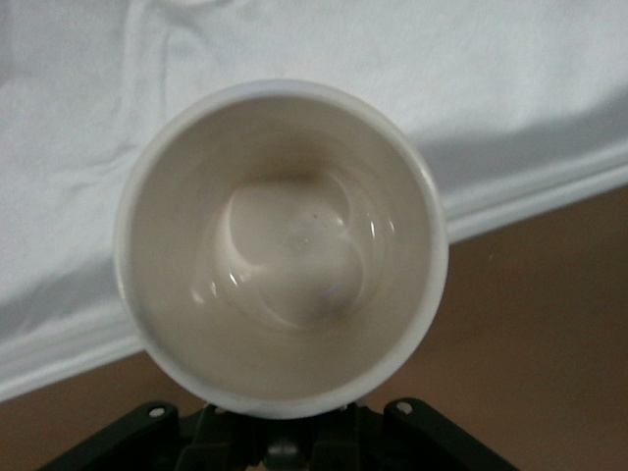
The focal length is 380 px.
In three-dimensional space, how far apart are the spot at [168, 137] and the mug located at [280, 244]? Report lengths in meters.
approximately 0.065 m

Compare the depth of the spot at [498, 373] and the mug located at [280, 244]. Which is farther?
the spot at [498, 373]

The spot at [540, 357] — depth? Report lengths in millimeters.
approximately 224 mm

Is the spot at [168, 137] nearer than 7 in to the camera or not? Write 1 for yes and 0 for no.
1

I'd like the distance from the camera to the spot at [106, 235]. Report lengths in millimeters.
approximately 235 mm

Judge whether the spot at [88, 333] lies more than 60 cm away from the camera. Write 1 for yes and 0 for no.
0

